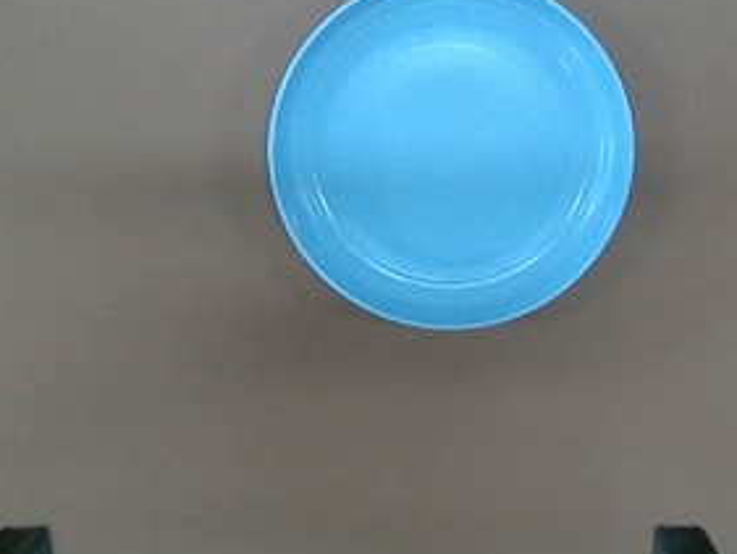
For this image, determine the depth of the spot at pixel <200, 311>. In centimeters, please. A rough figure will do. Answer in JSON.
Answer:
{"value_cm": 60}
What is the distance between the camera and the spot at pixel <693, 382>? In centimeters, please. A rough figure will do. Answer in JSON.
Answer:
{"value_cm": 60}
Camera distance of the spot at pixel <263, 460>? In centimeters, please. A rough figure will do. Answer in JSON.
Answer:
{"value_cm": 63}
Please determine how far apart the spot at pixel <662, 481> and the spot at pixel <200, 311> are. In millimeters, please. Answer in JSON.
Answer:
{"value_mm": 294}
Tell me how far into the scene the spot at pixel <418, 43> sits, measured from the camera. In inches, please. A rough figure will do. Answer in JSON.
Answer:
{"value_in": 21}
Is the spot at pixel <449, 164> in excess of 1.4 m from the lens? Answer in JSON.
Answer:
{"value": false}
